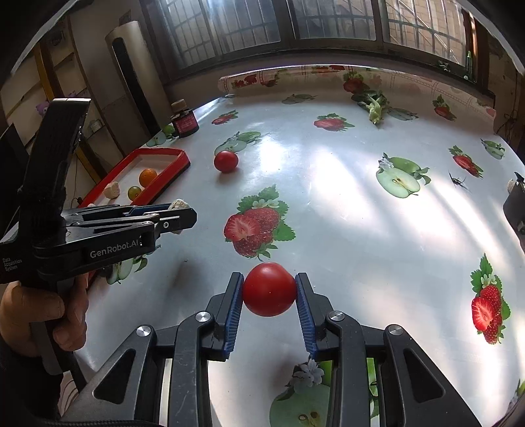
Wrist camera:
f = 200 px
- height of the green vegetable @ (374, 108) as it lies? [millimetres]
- 28 mm.
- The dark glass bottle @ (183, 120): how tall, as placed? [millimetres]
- 84 mm.
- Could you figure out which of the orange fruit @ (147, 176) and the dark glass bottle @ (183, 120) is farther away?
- The dark glass bottle.
